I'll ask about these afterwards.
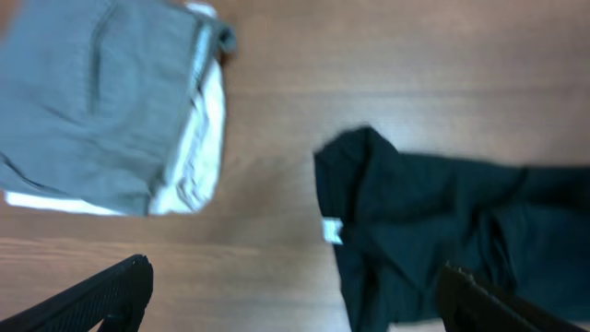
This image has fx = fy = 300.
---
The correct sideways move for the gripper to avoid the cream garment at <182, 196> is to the right.
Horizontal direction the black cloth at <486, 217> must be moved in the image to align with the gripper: left.
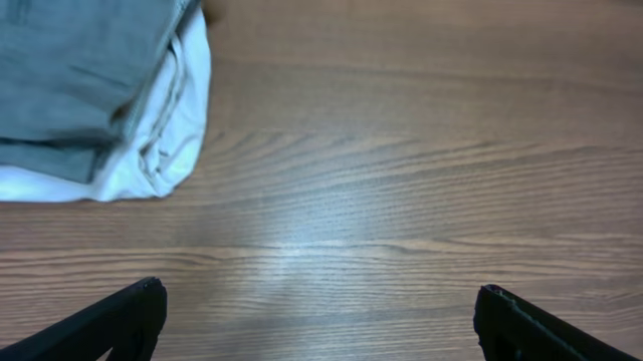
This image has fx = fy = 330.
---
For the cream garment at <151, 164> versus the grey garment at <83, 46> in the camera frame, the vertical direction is down.
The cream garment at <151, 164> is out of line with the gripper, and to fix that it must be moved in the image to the right.
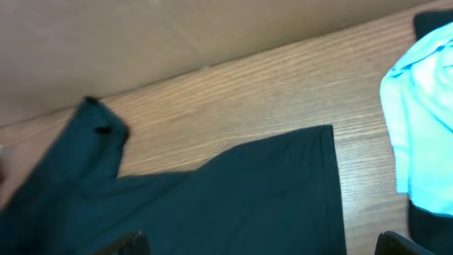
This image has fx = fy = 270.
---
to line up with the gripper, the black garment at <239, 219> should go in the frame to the right.
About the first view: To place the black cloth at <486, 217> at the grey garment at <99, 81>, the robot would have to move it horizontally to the left in the image.
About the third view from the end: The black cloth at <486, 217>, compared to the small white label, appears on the right side in the image.
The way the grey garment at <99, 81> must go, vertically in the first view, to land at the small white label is down.
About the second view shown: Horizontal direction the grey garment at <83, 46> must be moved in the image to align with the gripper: right.
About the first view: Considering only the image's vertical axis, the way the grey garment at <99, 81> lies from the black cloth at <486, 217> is up.
